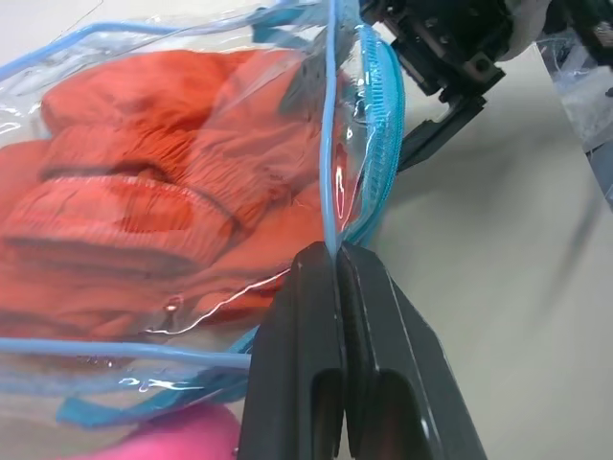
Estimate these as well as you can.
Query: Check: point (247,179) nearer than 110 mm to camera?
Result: No.
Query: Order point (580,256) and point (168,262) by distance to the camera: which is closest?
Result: Point (168,262) is in front.
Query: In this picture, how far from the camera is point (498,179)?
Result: Roughly 212 mm.
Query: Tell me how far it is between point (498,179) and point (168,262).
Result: That's roughly 180 mm.
